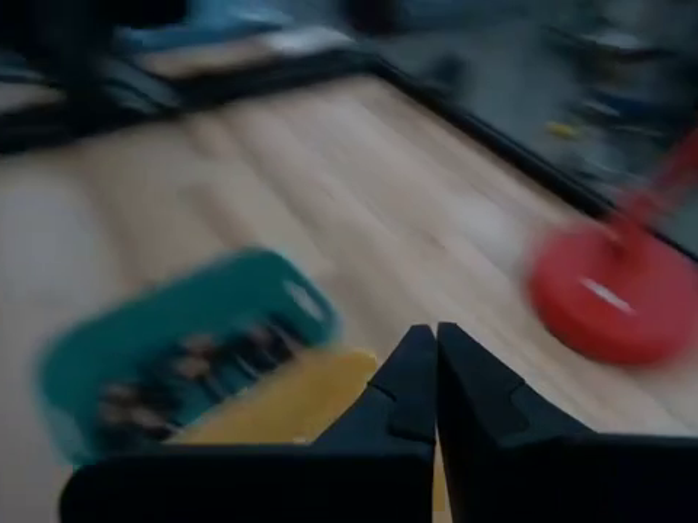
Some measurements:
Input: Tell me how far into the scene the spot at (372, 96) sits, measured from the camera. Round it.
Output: The distance between the camera and the spot at (372, 96) comes out to 63 centimeters.
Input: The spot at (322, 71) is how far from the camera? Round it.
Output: From where the picture was taken, the spot at (322, 71) is about 64 centimeters away.
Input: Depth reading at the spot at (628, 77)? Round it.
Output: The depth of the spot at (628, 77) is 249 centimeters.
